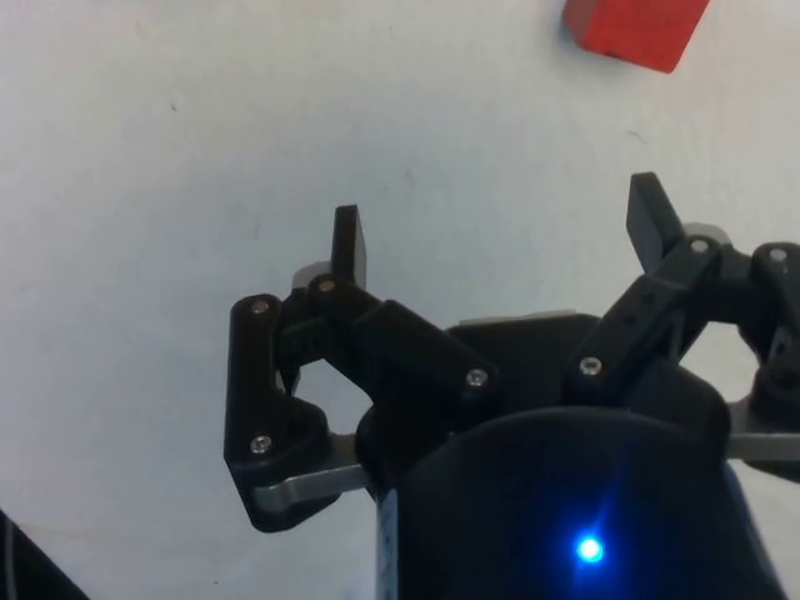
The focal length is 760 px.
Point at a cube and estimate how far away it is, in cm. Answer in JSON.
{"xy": [635, 29], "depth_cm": 34.9}
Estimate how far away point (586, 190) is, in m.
0.46
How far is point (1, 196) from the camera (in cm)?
45.3
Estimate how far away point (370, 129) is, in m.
0.43
